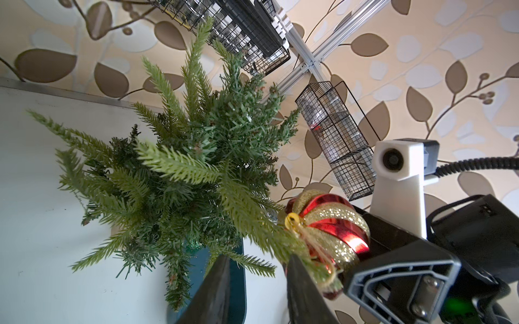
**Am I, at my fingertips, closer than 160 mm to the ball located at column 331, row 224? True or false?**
True.

